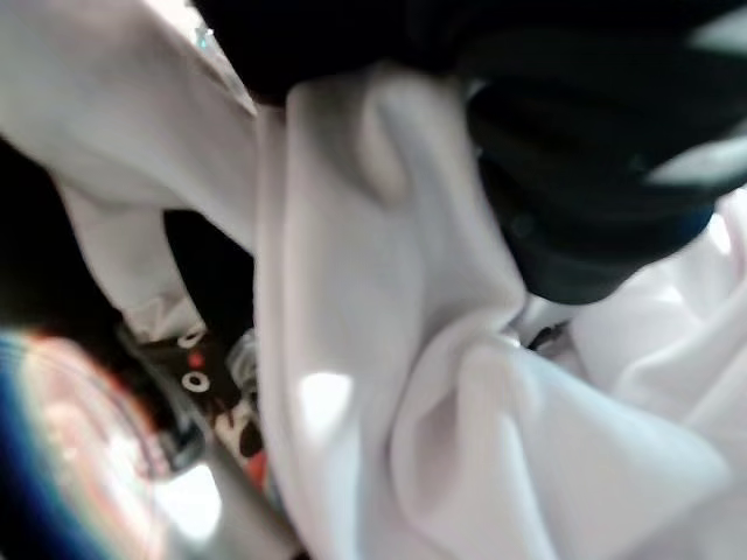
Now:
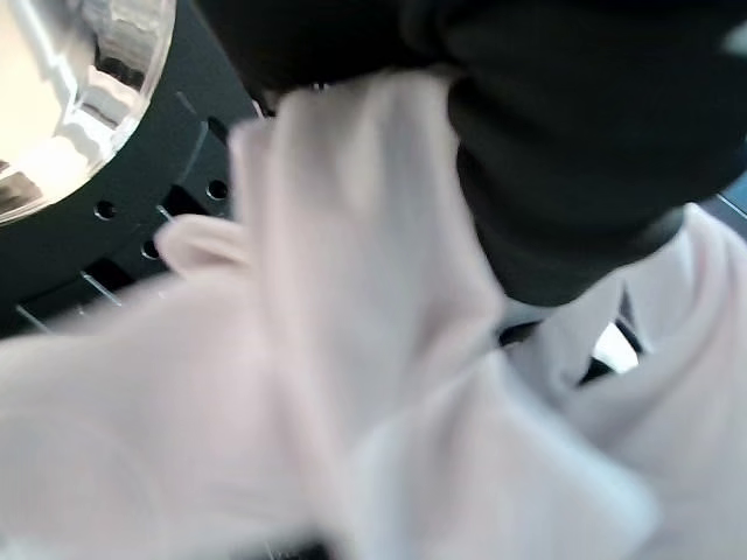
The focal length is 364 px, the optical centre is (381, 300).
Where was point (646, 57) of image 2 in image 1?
on the gripper
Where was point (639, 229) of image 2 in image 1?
on the gripper
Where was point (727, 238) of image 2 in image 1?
out of view
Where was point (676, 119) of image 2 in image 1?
on the gripper
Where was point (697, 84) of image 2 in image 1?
on the gripper
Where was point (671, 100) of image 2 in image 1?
on the gripper
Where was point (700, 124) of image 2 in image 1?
on the gripper
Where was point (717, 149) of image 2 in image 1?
on the gripper
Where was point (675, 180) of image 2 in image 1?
on the gripper
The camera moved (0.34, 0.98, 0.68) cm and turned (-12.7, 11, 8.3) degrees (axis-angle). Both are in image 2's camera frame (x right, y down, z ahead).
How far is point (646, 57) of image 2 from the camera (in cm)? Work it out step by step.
Same point in image 1: it moves with the camera, so can't triangulate
Depth ≈ 4.2 cm
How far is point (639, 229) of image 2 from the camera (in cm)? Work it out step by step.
Same point in image 1: it moves with the camera, so can't triangulate
Depth ≈ 7.0 cm
